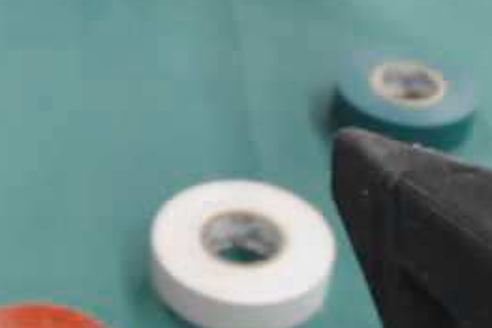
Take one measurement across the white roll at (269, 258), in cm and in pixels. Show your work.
True size ≈ 7.4 cm
Edge pixels: (153, 258), (335, 258)
Size in the image = 335 - 153 = 182 px
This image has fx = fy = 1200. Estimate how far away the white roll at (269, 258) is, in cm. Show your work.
Depth = focal length * true size / size in the image = 1200 * 7.4 / 182 = 48.8 cm
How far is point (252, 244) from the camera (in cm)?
51.5
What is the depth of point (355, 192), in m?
0.162
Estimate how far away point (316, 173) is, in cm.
57.4
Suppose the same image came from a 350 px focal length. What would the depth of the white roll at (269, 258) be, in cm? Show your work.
Depth = focal length * true size / size in the image = 350 * 7.4 / 182 = 14.2 cm
